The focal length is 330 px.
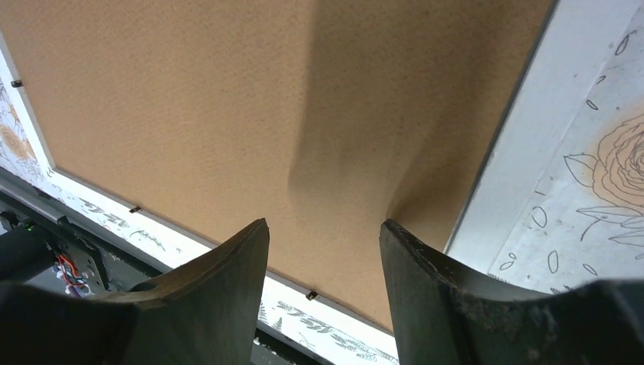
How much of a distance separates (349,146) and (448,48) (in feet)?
0.179

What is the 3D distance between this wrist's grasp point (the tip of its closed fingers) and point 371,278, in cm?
4.8

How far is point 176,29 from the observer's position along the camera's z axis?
155 millimetres

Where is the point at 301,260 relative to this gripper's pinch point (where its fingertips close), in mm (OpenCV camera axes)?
(-13, 25, 45)

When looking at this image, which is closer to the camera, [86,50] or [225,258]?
[225,258]

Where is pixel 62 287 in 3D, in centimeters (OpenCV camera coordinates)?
(-40.0, 15.3, 49.4)

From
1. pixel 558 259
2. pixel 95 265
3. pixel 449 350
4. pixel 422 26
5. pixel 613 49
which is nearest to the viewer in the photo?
pixel 449 350

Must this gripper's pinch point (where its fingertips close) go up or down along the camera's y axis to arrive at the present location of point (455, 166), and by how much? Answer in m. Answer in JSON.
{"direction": "up", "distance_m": 0.026}

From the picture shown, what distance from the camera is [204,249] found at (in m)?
0.228

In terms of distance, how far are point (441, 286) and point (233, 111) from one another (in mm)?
129

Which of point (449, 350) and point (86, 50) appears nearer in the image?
point (449, 350)

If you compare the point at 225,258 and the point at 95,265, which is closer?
the point at 225,258

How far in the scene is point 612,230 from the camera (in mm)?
132

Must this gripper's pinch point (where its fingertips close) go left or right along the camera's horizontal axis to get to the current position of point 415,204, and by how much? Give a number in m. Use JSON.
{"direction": "right", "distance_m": 0.040}

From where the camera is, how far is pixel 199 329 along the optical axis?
0.072 m

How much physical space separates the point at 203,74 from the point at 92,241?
31.9 cm

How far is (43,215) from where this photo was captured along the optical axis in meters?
0.397

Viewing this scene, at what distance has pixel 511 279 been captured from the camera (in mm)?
162

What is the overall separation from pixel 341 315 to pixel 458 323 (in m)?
0.144

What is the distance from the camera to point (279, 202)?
17.9 cm

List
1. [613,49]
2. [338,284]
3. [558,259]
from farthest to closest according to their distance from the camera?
1. [338,284]
2. [558,259]
3. [613,49]

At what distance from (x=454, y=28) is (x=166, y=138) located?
16.5 cm

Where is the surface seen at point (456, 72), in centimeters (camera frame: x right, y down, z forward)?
(4.5, -3.9, 11.2)

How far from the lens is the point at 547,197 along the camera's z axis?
0.137 metres

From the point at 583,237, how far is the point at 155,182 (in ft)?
0.796

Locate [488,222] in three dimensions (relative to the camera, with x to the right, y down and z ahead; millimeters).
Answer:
(63, 14, 127)

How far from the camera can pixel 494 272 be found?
0.541ft
